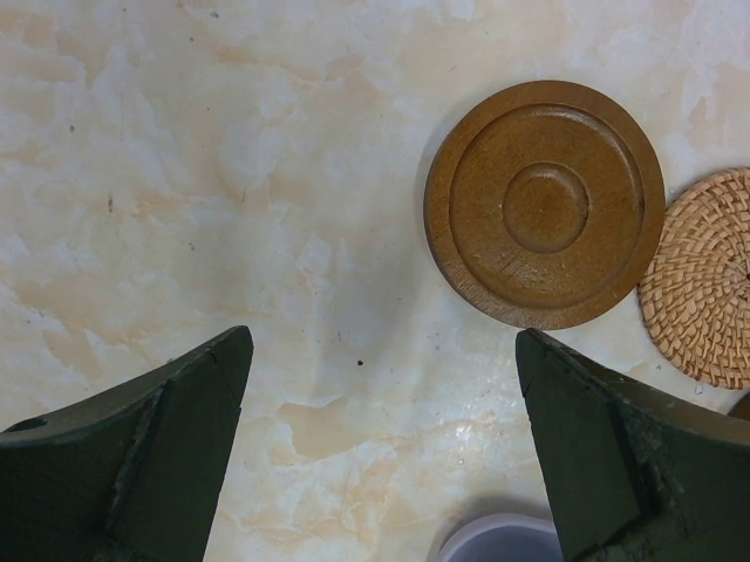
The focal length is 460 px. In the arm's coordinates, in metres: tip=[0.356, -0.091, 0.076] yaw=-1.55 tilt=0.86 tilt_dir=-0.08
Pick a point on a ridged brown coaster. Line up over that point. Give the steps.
Ridged brown coaster: at (545, 203)
Where the gripper would land: (371, 322)
Error right in the image ≈ 0.078 m
Error up in the image ≈ 0.053 m
Image right, in the arm's axes = (cos(yaw), sin(yaw)) = (cos(-1.55), sin(-1.55)) = (0.021, -1.000)
Image up, in the arm's axes = (-sin(yaw), cos(yaw)) = (1.000, 0.021)
Move = error right × image right + error up × image up = 0.078 × (0.021, -1.000) + 0.053 × (1.000, 0.021) = (0.055, -0.077) m
Target = tip + move = (0.356, -0.091) + (0.055, -0.077) = (0.411, -0.168) m
Length of the move = √(0.055² + (-0.077)²) = 0.095 m
Lined up before moving (within 0.02 m)? 0.095 ≥ 0.02, so no
